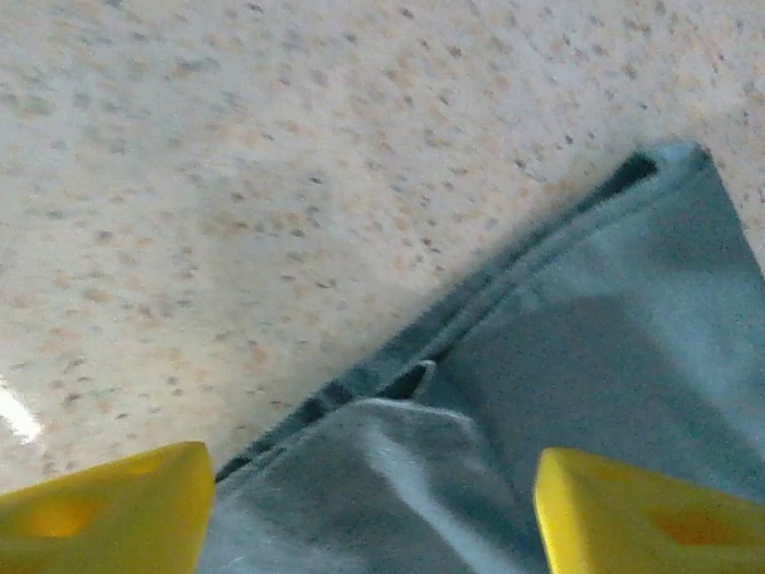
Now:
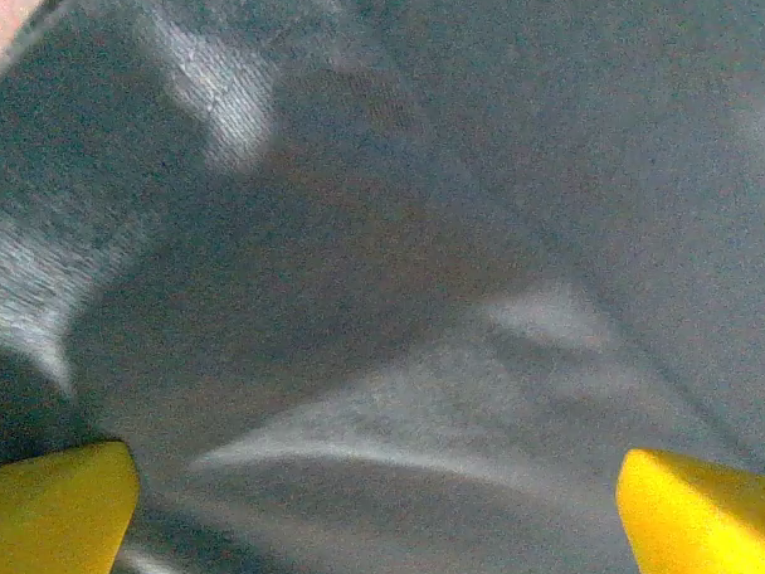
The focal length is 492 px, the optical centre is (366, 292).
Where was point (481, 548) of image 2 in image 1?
out of view
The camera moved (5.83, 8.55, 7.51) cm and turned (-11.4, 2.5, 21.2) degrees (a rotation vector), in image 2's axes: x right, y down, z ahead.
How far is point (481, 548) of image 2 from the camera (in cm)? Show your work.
Same point in image 1: out of view, so can't triangulate
Depth by eye ≈ 13.3 cm
